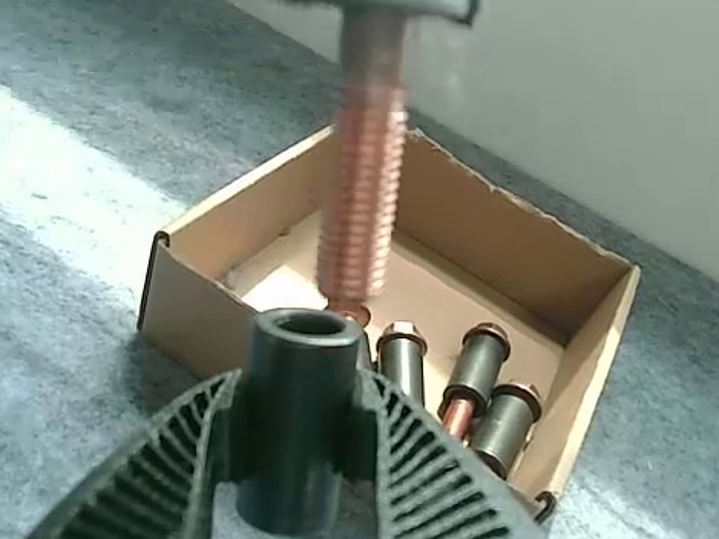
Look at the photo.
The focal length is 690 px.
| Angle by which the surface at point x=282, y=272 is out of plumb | 89 deg |
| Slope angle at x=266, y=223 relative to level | 90 deg |
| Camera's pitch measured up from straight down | 52 deg |
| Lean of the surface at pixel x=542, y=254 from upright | 4 deg |
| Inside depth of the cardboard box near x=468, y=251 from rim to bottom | 5 cm |
